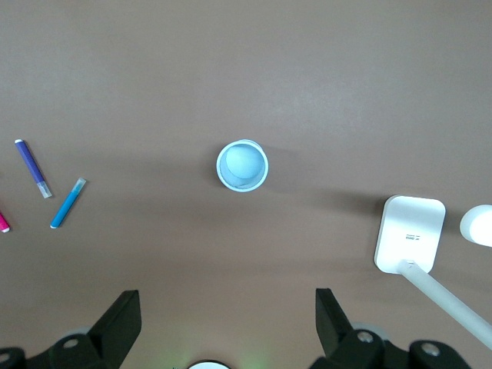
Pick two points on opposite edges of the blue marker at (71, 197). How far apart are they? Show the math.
Real size ≈ 13.0 cm
Edge pixels: (53, 227), (83, 178)
Size in pixels = √((83 − 53)² + (227 − 178)²) = 57 px
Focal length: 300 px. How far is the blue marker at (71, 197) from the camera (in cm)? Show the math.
Distance from the camera = focal length × real size ÷ size in pixels = 300 × 13.0 ÷ 57 = 68.4 cm
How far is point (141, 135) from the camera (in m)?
0.612
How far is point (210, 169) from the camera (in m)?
0.619
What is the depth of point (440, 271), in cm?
63.6
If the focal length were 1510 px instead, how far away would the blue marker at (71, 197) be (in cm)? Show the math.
Distance from the camera = focal length × real size ÷ size in pixels = 1510 × 13.0 ÷ 57 = 344.4 cm
